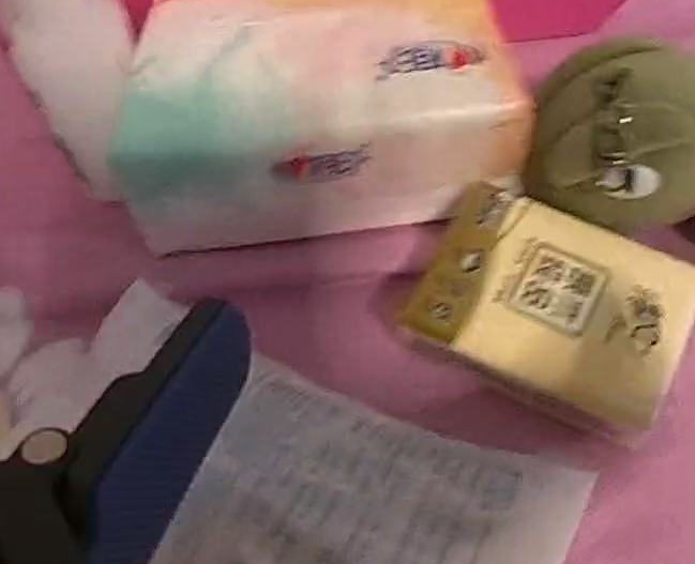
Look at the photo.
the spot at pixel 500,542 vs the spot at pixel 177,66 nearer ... the spot at pixel 500,542
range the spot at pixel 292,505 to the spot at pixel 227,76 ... 12.1cm
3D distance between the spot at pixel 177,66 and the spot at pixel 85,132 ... 4.6cm
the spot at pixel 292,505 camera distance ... 15.9cm
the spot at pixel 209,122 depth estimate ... 18.5cm
